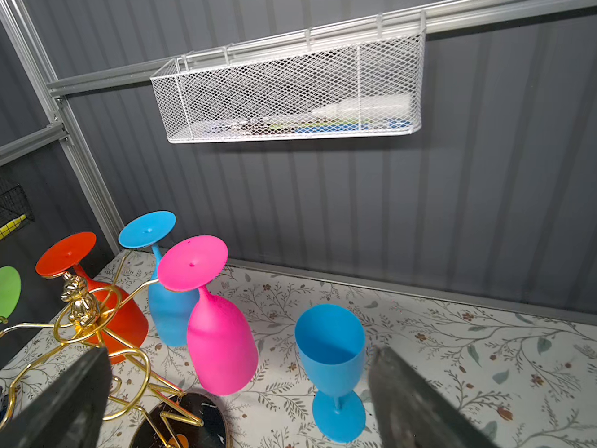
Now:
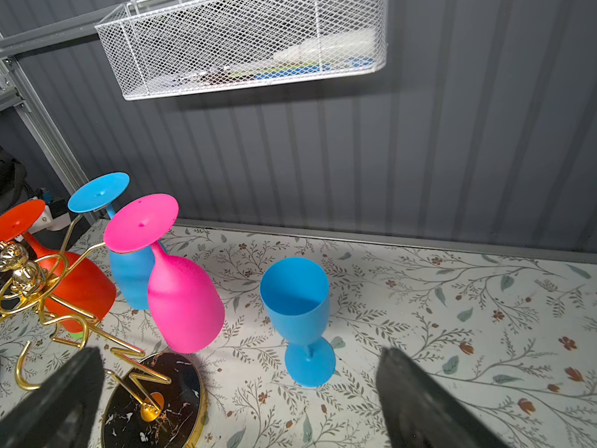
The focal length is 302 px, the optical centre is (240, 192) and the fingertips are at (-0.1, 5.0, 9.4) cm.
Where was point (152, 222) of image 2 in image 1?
[202, 263]
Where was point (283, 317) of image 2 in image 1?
[320, 365]
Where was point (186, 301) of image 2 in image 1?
[224, 341]
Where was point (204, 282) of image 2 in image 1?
[242, 323]
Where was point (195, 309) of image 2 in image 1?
[231, 350]
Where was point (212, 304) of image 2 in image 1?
[247, 346]
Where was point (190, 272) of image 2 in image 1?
[229, 312]
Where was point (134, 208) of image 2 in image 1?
[183, 247]
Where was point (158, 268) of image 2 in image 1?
[200, 306]
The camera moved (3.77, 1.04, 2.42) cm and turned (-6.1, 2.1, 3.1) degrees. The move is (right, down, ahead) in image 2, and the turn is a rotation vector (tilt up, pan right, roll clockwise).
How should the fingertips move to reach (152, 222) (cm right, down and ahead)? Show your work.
In image 1: (202, 263)
Lens distortion: small
Corrected for the turn = (202, 263) rotated by (6.1, -2.1, -3.1) degrees = (195, 232)
Disparity in x = 195 - 152 = 43 px
Pixels from centre = 195 - 240 = -45 px
Depth = (focal length * move right - pixels from centre * move ahead) / disparity = (302 * 3.77 - (-45) * 2.42) / 43 = (1138.54 - (-108.9)) / 43 = 1247.44 / 43 = 29.0 cm
Right of the camera ~ -8.5 cm
Down from the camera ~ 2.7 cm
Offset = (right, down, depth) - fingertips = (-8.5, 2.7, 29.0) - (-0.1, 5.0, 9.4) = (-8.4, -2.3, 19.6) cm
If I closed now, would that point be between the fingertips? no
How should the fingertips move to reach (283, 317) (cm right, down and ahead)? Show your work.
In image 1: (320, 365)
Lens distortion: small
Corrected for the turn = (320, 365) rotated by (6.1, -2.1, -3.1) degrees = (312, 319)
Disparity in x = 312 - 283 = 29 px
Pixels from centre = 312 - 240 = 72 px
Depth = (focal length * move right - pixels from centre * move ahead) / disparity = (302 * 3.77 - 72 * 2.42) / 29 = (1138.54 - 174.24) / 29 = 964.3 / 29 = 33.3 cm
Right of the camera ~ 4.8 cm
Down from the camera ~ 12.9 cm
Offset = (right, down, depth) - fingertips = (4.8, 12.9, 33.3) - (-0.1, 5.0, 9.4) = (4.9, 7.9, 23.9) cm
If I closed now, would that point be between the fingertips? no
